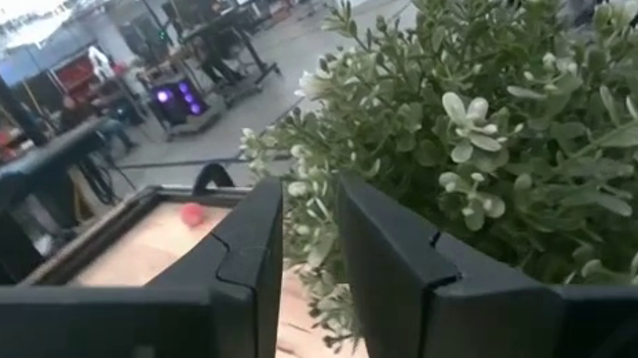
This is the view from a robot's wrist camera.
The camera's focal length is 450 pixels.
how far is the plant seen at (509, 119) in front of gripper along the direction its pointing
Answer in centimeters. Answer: 3.2
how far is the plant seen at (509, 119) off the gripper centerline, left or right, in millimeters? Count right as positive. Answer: +64
